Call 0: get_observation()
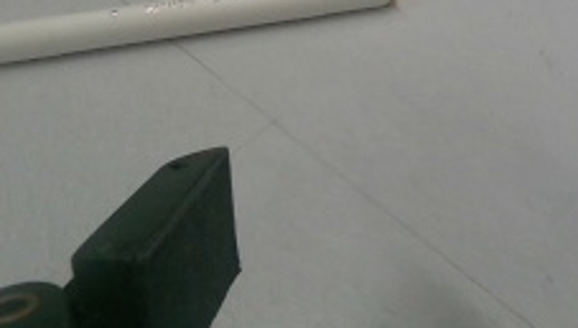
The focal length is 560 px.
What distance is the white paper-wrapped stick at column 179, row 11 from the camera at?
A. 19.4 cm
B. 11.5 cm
A.

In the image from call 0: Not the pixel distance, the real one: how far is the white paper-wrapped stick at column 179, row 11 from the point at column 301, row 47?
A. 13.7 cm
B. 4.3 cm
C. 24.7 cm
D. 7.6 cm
B.

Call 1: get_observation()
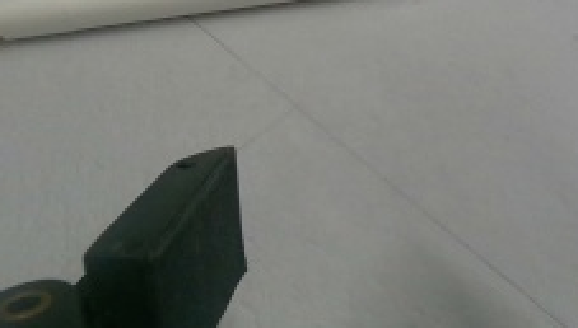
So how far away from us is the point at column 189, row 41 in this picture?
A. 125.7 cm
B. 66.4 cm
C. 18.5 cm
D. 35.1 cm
C.

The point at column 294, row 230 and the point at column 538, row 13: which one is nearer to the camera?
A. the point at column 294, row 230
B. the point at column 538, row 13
A.

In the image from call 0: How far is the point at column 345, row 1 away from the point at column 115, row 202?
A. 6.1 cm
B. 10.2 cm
B.

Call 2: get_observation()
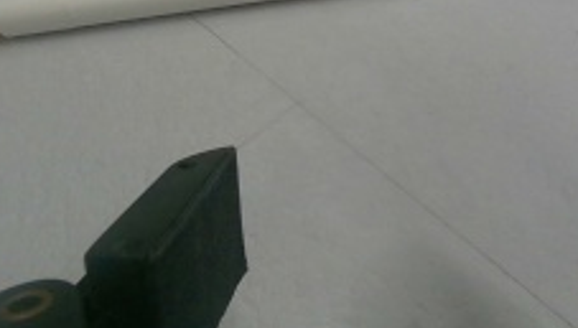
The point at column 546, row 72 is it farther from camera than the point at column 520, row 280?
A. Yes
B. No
A.

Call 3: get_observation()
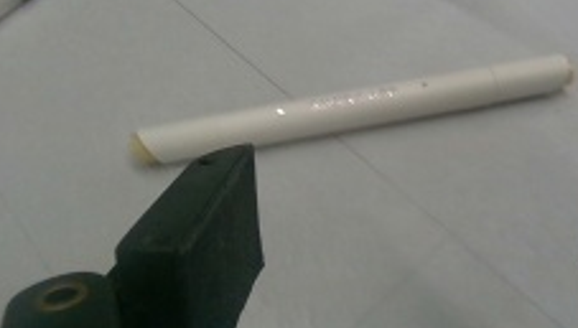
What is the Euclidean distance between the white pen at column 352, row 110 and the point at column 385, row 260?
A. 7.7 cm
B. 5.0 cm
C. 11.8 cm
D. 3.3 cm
B.

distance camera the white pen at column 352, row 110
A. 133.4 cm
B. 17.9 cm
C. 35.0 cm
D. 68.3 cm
B.

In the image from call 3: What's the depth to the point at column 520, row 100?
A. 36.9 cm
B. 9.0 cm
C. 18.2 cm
C.

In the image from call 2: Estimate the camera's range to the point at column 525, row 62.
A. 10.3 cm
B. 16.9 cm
B.

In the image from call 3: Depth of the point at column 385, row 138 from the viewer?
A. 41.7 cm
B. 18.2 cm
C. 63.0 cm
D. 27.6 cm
B.

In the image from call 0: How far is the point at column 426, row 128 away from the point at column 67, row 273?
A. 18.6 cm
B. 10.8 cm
B.

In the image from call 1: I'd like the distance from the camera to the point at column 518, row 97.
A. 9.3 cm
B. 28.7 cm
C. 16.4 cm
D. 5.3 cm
C.

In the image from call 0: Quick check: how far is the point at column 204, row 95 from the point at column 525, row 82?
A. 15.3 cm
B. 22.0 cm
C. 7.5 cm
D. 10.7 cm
D.

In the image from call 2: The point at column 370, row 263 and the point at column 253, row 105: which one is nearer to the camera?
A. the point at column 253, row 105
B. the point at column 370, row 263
B.

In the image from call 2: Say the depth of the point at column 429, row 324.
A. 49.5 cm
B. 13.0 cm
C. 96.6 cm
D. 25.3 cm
B.

